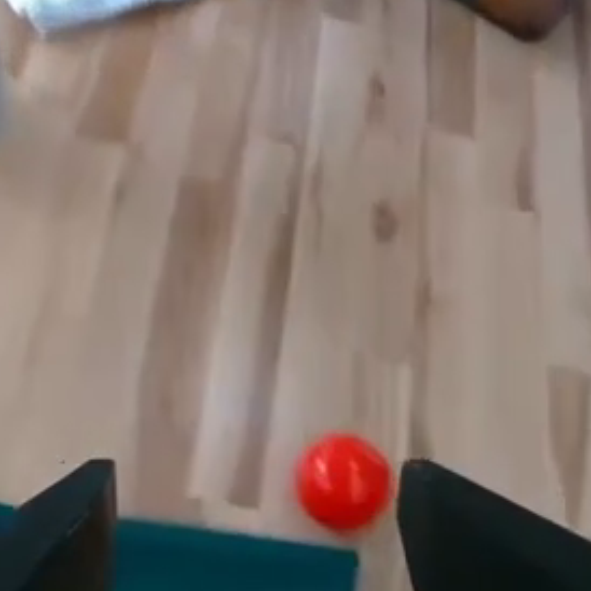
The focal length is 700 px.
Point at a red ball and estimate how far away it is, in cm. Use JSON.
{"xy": [344, 466], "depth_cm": 40.5}
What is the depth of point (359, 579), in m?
0.423
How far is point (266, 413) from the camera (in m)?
0.458
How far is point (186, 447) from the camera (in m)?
0.443
